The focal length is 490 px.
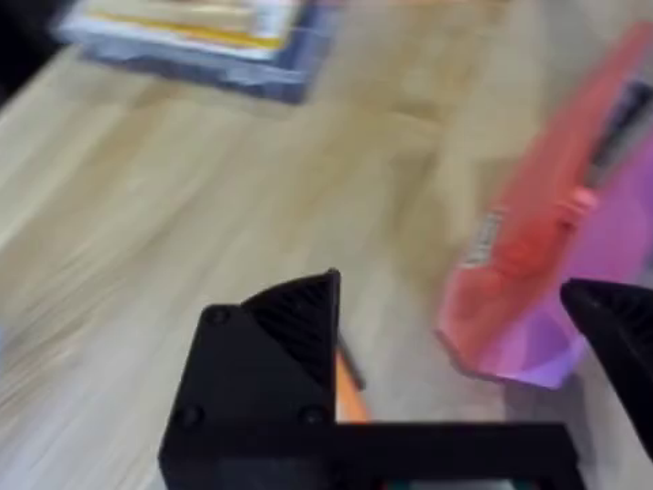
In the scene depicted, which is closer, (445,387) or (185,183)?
(445,387)

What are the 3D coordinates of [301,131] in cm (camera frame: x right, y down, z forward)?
(-1.9, -8.5, 37.2)

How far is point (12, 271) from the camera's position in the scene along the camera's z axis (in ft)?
1.092

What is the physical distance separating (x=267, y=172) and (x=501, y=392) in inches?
8.34

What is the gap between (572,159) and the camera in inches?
9.06

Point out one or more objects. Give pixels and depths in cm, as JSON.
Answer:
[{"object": "bag", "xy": [589, 233], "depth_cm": 22.5}]

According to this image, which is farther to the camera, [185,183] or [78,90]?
[78,90]

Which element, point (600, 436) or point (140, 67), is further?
point (140, 67)

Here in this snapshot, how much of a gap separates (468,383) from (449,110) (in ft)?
0.664

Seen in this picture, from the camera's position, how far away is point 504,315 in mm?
237

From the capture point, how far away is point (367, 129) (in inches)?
14.54

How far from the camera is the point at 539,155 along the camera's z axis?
0.822 ft

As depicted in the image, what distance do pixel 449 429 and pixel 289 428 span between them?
0.110ft

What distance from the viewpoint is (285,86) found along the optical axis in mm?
363

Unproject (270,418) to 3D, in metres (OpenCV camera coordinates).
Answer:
(-0.013, 0.040, 0.114)

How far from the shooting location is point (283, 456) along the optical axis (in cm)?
10.1

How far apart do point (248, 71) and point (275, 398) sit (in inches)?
11.55

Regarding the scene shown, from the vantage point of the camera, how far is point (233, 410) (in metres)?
0.118
